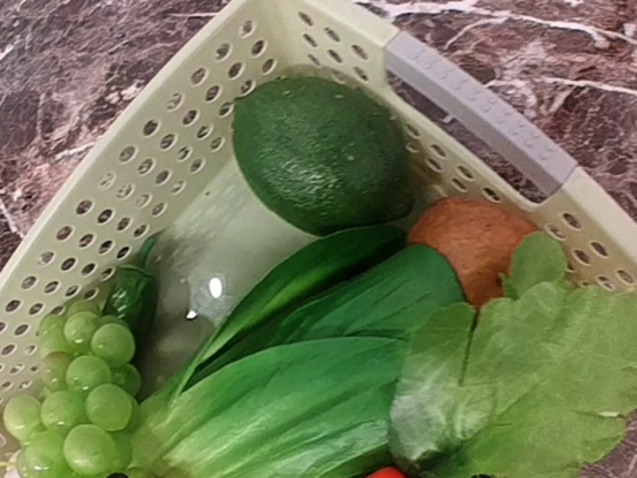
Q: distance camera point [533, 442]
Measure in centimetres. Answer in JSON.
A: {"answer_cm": 11}
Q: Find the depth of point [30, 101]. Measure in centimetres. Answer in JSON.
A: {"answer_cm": 29}
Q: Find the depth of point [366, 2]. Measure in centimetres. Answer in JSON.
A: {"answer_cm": 26}
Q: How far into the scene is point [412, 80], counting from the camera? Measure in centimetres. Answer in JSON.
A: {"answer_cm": 16}
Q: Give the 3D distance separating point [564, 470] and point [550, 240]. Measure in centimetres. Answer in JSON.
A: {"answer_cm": 8}
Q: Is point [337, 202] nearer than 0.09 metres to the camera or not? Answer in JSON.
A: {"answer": false}
